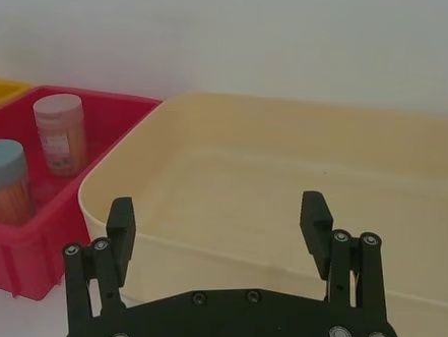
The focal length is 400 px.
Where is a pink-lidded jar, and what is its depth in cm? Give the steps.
Location: (59, 112)
Endpoints: (56, 95), (67, 175)
Apparent size = √((67 - 56)² + (175 - 95)²) = 81 px
Real size ≈ 8.8 cm
Depth = focal length · real size / apparent size = 400 · 8.8 / 81 = 43.5 cm
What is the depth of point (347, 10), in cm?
38.5
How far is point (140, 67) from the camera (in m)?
0.492
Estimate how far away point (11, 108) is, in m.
0.462
